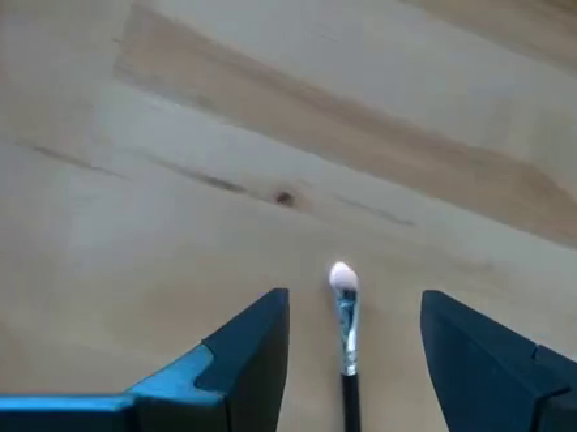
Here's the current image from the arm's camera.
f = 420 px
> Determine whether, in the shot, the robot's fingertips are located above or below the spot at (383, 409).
above
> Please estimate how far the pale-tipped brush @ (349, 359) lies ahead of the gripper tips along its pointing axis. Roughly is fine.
around 0.03 meters
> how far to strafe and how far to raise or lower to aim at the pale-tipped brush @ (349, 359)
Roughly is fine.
left 0.00 meters, down 0.03 meters
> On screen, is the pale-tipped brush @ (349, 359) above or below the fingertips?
below
